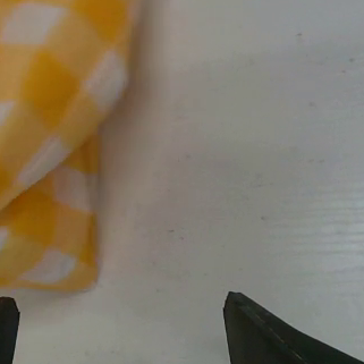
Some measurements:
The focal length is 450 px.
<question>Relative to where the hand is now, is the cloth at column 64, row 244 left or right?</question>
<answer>Left</answer>
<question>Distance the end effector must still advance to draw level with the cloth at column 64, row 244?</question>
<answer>7.2 cm</answer>
